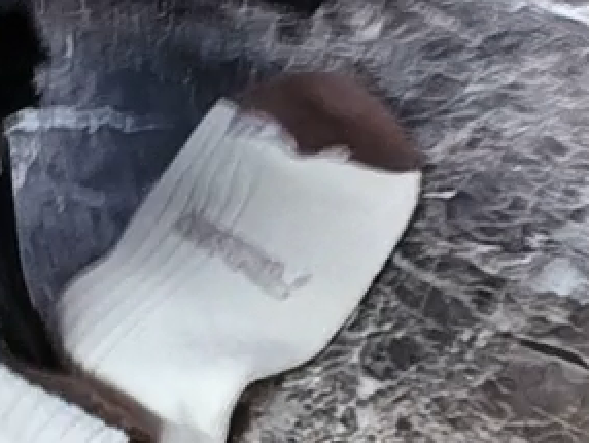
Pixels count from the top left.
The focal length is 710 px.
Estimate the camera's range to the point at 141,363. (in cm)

approximately 17.1 centimeters

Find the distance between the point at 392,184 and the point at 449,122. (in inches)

approximately 1.2 inches

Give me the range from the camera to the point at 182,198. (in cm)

approximately 20.1 centimeters

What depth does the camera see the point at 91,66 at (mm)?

approximately 276 millimeters

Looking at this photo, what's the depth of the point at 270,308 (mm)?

approximately 175 millimeters

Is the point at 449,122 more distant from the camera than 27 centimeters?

no

